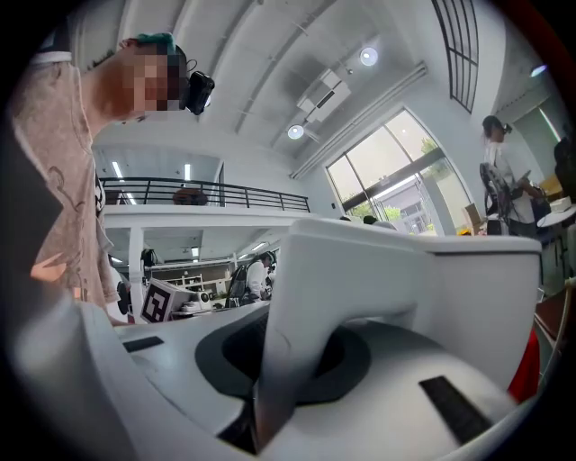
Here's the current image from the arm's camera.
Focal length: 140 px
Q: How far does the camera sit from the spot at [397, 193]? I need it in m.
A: 2.972 m.
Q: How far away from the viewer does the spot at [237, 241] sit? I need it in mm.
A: 4289 mm.
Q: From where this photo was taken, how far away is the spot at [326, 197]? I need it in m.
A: 4.207 m.
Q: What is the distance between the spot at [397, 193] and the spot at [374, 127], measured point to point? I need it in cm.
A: 200.0 cm.
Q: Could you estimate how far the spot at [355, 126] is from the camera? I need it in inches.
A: 121.4 in.
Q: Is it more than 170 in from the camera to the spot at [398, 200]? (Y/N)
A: N.
